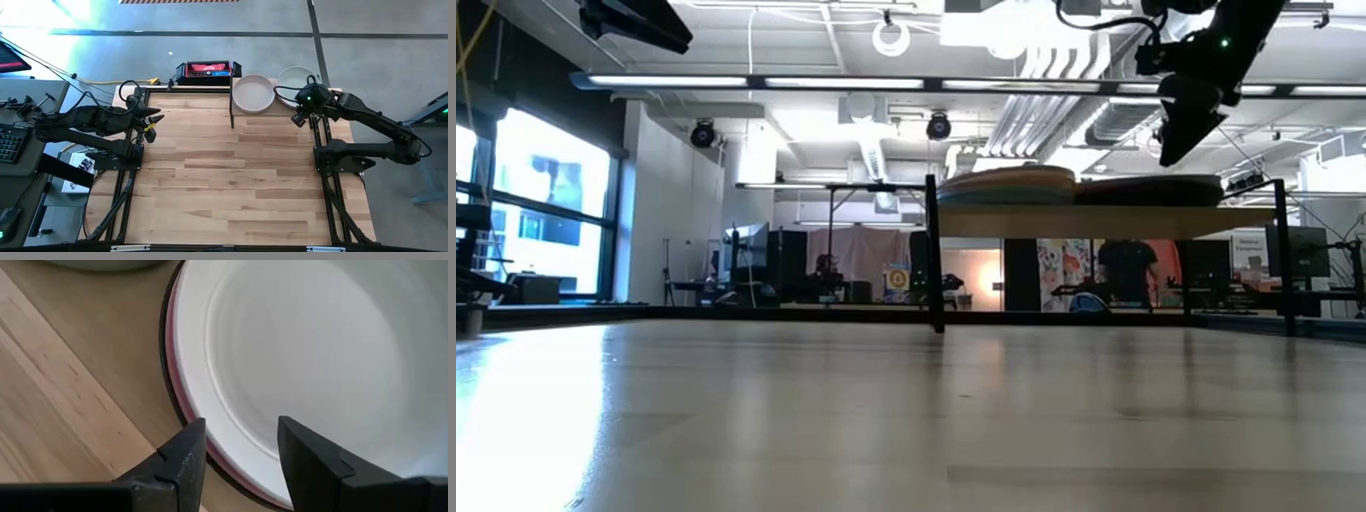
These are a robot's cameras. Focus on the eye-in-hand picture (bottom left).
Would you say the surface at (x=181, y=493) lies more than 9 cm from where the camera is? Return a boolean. false
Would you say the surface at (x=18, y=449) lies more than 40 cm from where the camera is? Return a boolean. false
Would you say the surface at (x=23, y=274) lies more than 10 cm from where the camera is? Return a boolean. true
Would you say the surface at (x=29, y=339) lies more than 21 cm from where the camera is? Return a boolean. true
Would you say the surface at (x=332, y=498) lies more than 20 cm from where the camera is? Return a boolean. false
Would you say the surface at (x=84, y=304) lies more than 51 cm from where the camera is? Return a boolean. false
